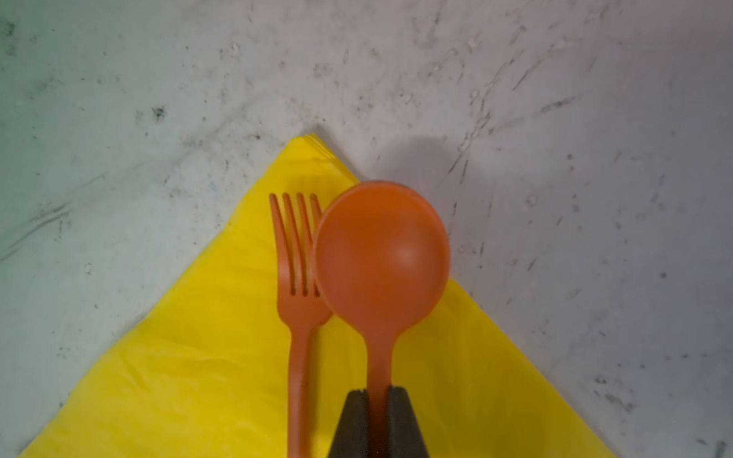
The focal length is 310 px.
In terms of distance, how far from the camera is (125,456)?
12.9cm

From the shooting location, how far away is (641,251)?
3.97 inches

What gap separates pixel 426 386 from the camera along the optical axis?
4.29 inches

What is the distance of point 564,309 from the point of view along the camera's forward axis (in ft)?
0.343

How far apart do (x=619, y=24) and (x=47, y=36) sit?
0.243 m

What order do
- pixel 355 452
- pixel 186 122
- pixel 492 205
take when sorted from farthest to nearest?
pixel 186 122 → pixel 492 205 → pixel 355 452

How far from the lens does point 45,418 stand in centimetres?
14.3

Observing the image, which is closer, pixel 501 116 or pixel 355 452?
pixel 355 452

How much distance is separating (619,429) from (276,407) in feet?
0.396

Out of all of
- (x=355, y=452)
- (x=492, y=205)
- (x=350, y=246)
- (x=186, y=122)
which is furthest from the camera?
(x=186, y=122)

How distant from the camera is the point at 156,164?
136mm

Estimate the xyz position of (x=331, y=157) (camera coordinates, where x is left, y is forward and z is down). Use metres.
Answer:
(0.013, 0.117, -0.025)

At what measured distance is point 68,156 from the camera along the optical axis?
0.145 meters

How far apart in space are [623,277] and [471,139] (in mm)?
68

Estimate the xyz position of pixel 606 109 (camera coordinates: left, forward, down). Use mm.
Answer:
(-83, 104, -39)

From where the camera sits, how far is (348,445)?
7.0 centimetres

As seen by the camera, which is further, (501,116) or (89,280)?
(89,280)

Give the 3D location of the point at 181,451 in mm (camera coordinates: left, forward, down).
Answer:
(74, 125, 84)

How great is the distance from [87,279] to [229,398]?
8.4 centimetres

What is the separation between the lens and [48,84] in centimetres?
14.8

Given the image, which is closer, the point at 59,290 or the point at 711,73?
the point at 711,73

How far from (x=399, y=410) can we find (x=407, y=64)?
0.110 meters

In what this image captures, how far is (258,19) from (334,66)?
0.127ft
